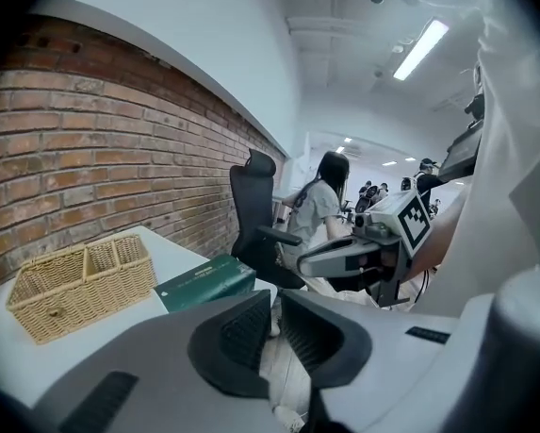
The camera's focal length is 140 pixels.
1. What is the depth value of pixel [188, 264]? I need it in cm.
I'd say 34.1 cm.
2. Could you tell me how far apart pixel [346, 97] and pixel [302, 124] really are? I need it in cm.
Straight line: 107.1 cm.
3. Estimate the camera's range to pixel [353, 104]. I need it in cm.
That's 213.4 cm.
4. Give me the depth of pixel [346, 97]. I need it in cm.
The camera is 214.9 cm from pixel [346, 97].
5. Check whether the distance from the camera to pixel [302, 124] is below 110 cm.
No
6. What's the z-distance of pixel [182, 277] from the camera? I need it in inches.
Approximately 7.4 in.
